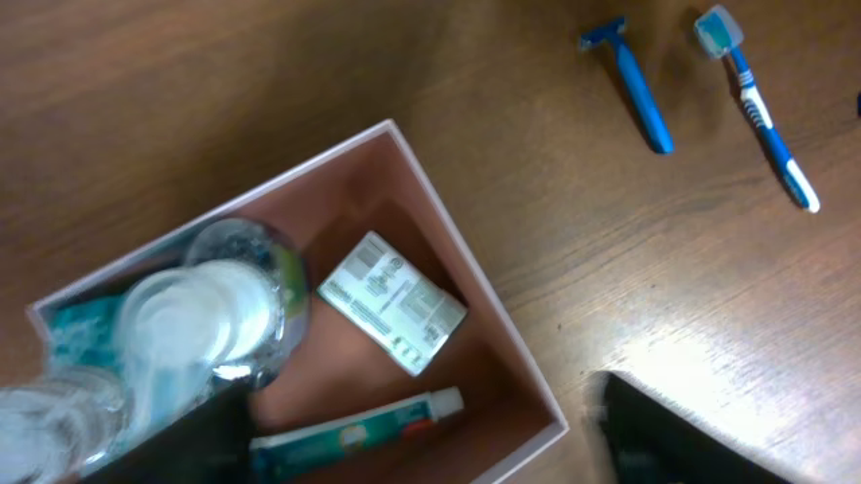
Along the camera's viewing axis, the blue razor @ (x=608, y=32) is 34 cm out.
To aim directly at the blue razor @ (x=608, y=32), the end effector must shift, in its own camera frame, up.
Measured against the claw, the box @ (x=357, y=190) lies left.
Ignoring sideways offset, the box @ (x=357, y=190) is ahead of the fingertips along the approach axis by 22 cm.
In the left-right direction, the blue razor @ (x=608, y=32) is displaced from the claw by 14 cm right.
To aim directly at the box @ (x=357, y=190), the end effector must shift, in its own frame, down.
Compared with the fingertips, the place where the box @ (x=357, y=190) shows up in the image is higher.
